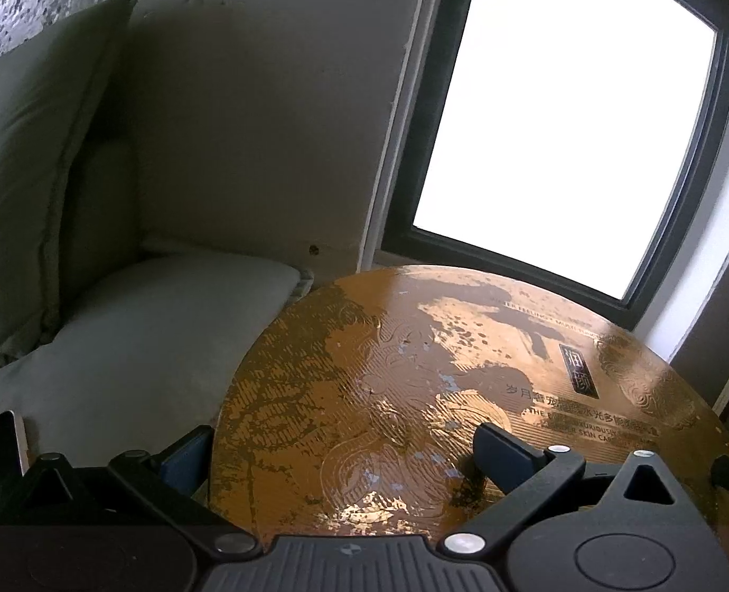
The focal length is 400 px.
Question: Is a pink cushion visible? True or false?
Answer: False

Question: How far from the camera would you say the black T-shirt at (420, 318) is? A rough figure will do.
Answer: Not in this picture

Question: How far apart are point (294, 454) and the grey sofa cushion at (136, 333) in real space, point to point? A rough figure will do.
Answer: 28 cm

